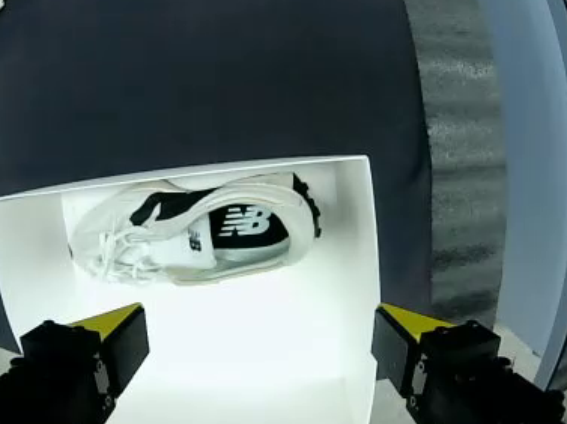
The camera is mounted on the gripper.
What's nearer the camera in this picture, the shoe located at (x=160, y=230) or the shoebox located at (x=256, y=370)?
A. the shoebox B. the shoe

B. the shoe

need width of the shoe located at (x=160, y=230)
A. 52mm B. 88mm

B. 88mm

